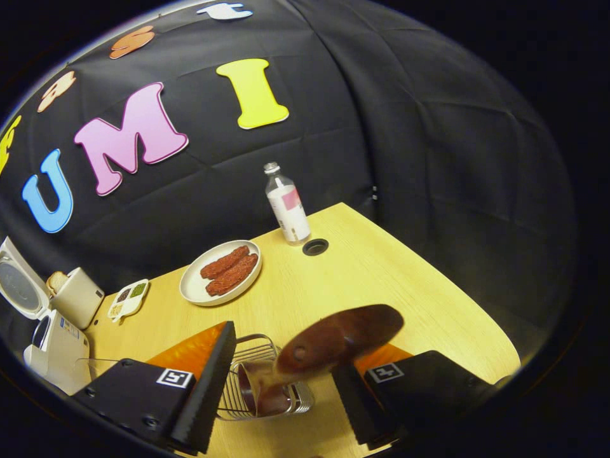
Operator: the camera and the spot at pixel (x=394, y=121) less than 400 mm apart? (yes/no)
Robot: No
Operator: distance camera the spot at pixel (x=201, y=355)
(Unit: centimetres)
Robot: 7.7 cm
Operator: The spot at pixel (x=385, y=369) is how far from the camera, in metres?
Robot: 0.065 m
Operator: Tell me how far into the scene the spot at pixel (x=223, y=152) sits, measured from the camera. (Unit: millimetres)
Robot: 531 mm
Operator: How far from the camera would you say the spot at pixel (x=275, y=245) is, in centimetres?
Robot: 46.3 cm
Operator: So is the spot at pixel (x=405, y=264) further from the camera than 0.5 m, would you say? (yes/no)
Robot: No
